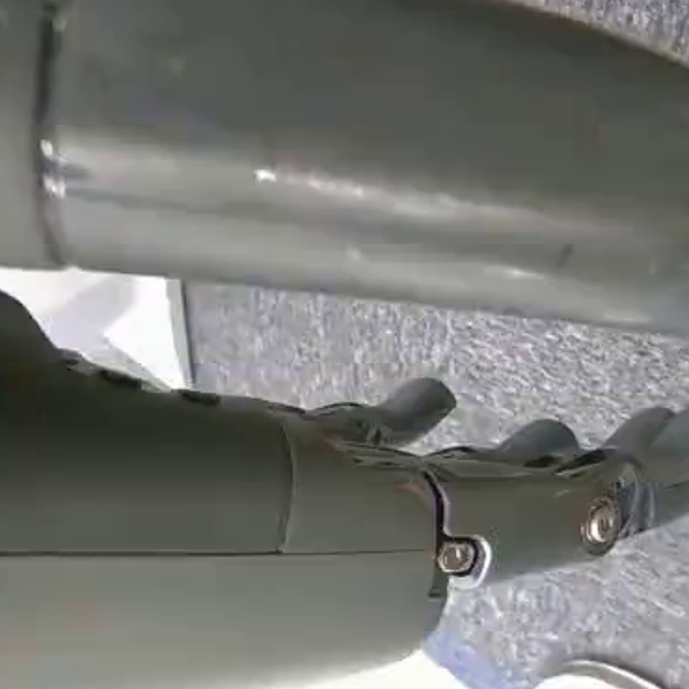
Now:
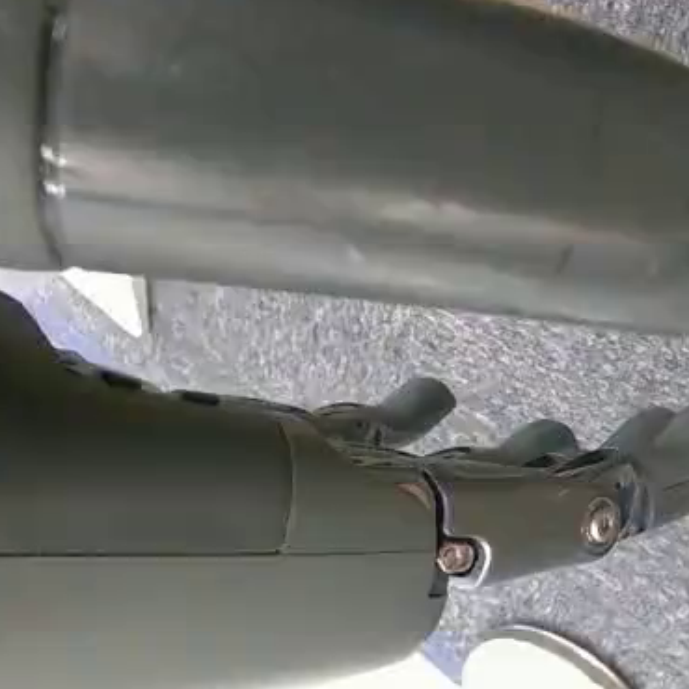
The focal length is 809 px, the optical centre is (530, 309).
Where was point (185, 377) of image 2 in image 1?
hidden
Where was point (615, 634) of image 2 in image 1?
[680, 663]
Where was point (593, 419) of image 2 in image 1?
hidden
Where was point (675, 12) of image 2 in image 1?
out of view
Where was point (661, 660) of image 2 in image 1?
out of view
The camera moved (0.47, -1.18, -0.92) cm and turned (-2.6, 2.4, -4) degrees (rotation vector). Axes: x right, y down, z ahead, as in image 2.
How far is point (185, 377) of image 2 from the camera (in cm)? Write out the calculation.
In image 1: hidden, so can't triangulate
Estimated depth ≈ 131.4 cm
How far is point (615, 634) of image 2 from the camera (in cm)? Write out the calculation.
In image 1: (680, 663)
Lens distortion: small
Without the rotation = (680, 663) rotated by (2.6, -2.4, 4) degrees = (620, 626)
Shift in y = 626 - 634 = -8 px, too small to triangulate
Estimated depth ≈ 95.4 cm
